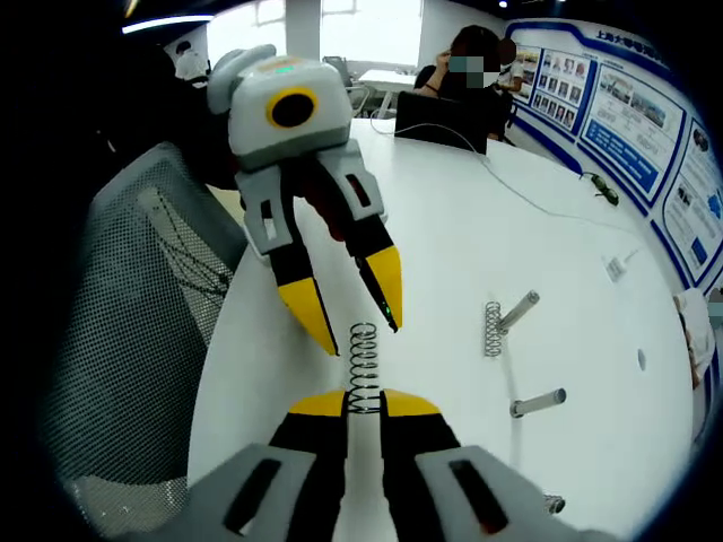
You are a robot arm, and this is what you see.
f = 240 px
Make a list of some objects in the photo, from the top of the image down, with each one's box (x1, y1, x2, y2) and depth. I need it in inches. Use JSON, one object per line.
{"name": "gray mesh chair", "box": [322, 56, 371, 117], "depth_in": 71.4}
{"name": "white table", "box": [359, 69, 416, 119], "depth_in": 54.9}
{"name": "black laptop", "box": [395, 91, 488, 154], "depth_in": 16.3}
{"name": "metal cylindrical post", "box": [499, 290, 540, 332], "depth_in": 6.1}
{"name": "metal cylindrical post", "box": [511, 388, 567, 418], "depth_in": 4.5}

